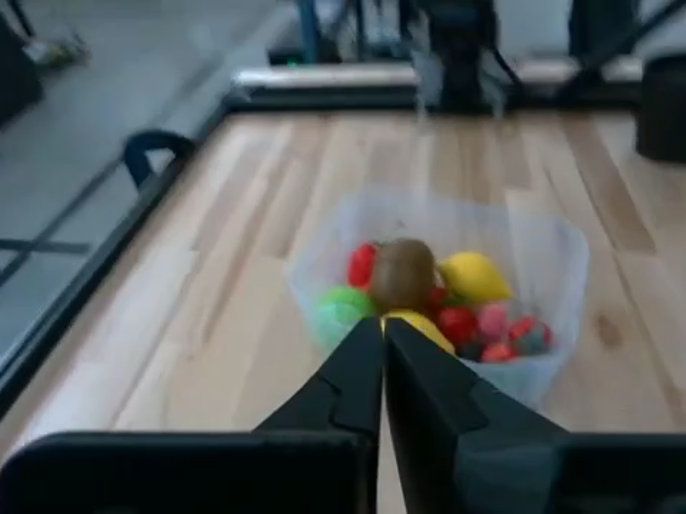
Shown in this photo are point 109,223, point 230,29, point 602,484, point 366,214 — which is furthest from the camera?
point 230,29

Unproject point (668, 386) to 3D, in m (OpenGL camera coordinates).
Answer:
(0.235, -0.094, -0.328)

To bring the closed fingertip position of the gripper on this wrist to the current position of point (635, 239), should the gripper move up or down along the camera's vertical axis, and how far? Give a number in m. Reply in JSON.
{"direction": "up", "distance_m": 0.038}

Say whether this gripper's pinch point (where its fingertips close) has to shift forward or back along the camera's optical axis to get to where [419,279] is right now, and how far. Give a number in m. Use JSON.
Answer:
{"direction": "forward", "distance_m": 0.251}

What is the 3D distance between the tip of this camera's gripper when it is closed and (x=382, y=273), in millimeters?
257

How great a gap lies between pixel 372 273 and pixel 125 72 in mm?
3533

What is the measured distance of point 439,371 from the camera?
2.98 inches

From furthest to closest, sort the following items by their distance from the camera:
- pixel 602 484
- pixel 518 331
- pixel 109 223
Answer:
pixel 109 223, pixel 518 331, pixel 602 484

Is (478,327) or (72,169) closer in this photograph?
(478,327)

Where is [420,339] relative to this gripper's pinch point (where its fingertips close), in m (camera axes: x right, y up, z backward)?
(0.004, 0.004, 0.017)

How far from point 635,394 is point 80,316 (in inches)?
18.56

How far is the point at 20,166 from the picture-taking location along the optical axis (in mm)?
2382

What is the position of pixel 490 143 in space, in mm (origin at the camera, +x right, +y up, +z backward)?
(205, 157, -638)

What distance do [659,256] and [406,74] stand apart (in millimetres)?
498

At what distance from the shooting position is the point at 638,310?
389 millimetres

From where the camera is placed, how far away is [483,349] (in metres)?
0.354

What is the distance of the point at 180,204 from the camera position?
576mm

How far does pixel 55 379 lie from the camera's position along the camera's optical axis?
0.382 metres

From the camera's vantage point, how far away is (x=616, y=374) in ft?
1.120

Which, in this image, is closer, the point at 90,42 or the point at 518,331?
the point at 518,331

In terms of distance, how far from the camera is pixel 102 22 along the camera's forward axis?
4101 mm

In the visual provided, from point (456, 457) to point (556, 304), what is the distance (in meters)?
0.375

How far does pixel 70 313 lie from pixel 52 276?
1557 mm

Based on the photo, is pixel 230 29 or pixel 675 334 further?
pixel 230 29

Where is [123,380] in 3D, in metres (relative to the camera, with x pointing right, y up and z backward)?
(-0.177, -0.100, -0.373)

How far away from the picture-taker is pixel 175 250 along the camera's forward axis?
50.1 centimetres

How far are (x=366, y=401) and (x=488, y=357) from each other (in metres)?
0.300
